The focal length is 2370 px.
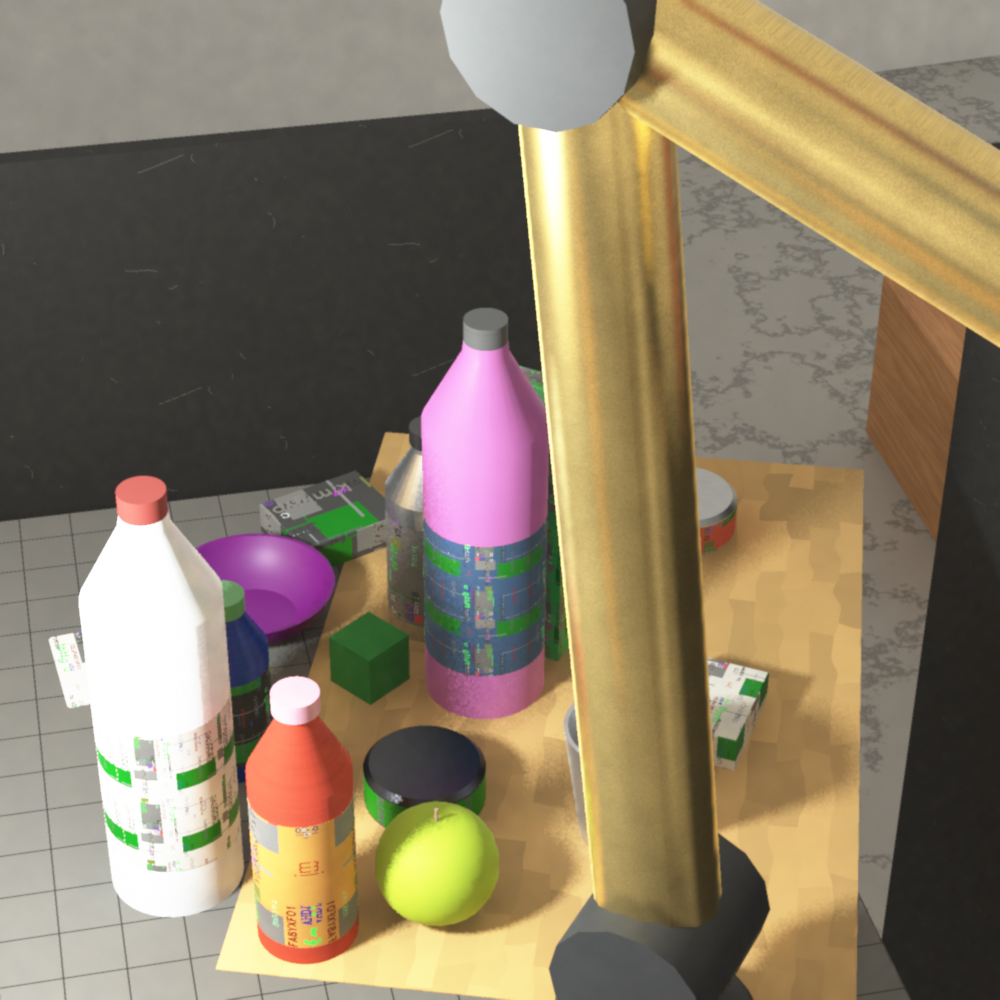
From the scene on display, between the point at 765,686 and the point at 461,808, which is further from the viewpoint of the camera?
the point at 765,686

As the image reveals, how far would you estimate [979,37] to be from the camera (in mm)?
4684

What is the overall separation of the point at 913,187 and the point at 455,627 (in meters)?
0.715

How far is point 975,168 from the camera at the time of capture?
1037 mm

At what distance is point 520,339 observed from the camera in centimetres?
217.0

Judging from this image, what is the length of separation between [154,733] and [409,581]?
34.4cm

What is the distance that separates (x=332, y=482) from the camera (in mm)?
1921

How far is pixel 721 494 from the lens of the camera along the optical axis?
6.223ft

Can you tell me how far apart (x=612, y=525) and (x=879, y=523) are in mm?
2245

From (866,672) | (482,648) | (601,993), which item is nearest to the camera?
(601,993)

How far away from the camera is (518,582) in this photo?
1.659 m

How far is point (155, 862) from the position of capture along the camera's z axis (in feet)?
5.017

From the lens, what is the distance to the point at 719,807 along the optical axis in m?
1.646

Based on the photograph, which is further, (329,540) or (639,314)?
(329,540)

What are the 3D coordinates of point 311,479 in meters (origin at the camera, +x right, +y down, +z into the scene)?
(-0.176, -0.019, 2.207)

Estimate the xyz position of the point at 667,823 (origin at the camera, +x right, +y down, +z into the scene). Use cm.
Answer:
(9.3, 17.9, 131.1)

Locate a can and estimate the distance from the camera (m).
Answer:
(422,772), 1.621 m

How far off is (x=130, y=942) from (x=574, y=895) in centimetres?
29.3

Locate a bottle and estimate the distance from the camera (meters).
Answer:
(485, 528), 1.624 meters
